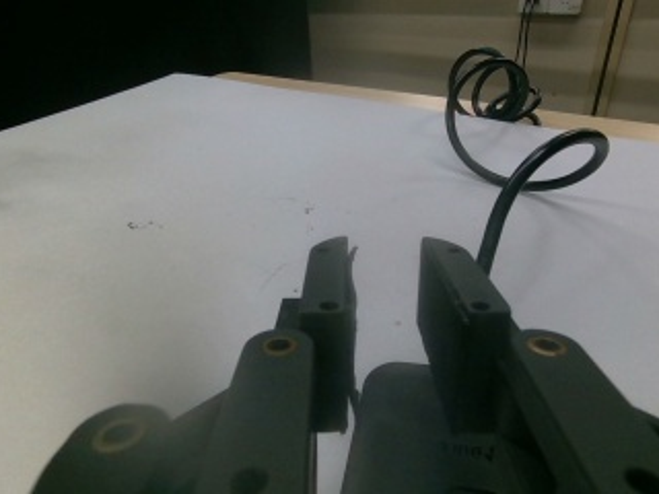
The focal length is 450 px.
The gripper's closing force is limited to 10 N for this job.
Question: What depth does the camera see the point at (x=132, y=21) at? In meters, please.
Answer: 0.996

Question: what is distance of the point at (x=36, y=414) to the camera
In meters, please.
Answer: 0.202

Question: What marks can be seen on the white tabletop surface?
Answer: small dark smudges and specks

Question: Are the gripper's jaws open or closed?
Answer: open, with a gap between them

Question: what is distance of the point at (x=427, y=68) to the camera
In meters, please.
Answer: 1.612

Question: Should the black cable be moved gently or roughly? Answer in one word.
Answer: gently

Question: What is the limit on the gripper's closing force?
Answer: The closing force is limited to 10 N.

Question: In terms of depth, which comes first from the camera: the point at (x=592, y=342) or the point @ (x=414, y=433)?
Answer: point @ (x=414, y=433)

